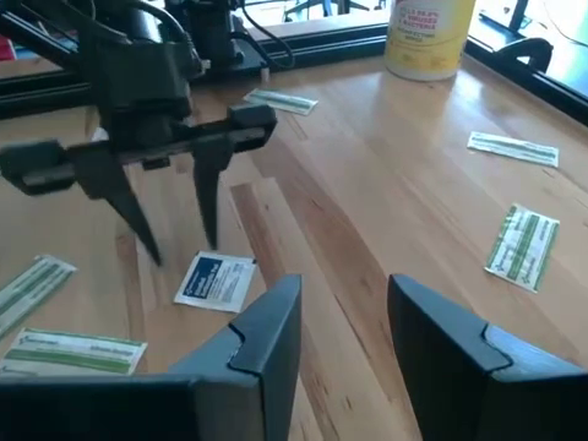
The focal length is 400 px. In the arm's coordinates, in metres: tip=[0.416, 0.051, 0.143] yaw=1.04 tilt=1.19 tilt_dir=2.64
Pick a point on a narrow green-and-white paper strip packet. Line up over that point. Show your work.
Narrow green-and-white paper strip packet: at (48, 353)
Going straight down, the gripper lands: below the image
Gap right in the image ≈ -0.192 m
Gap up in the image ≈ 0.062 m
Image right, in the arm's axes = (cos(yaw), sin(yaw)) = (cos(1.04), sin(1.04)) = (0.506, 0.862)
Image up, in the arm's axes = (-sin(yaw), cos(yaw)) = (-0.862, 0.506)
Move = gap right × image right + gap up × image up = -0.192 × (0.506, 0.862) + 0.062 × (-0.862, 0.506) = (-0.151, -0.134) m
Target = tip + move = (0.416, 0.051) + (-0.151, -0.134) = (0.265, -0.083) m
Length of the move = √((-0.151)² + (-0.134)²) = 0.202 m
Already lined up (within 0.02 m)? 0.202 ≥ 0.02, so no
